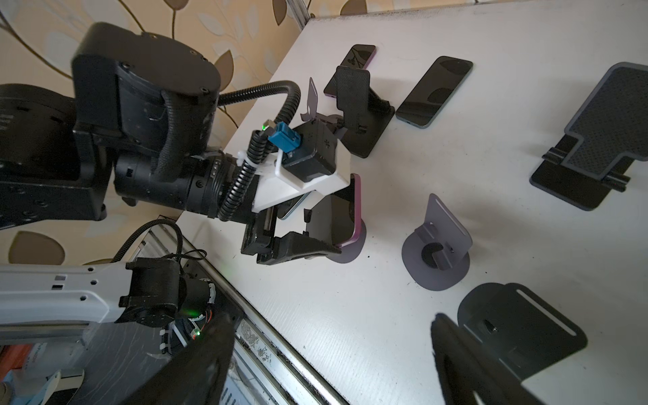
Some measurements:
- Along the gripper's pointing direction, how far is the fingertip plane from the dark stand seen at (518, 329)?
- 71 mm.
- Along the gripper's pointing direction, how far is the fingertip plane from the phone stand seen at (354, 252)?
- 232 mm.
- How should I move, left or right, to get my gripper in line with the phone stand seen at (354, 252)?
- Right.
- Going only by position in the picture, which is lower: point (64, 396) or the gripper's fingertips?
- Point (64, 396).
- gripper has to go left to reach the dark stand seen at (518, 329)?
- No.
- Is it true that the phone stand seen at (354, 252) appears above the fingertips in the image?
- Yes.
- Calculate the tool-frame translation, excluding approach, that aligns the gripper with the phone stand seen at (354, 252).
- 40 mm right; 152 mm down.
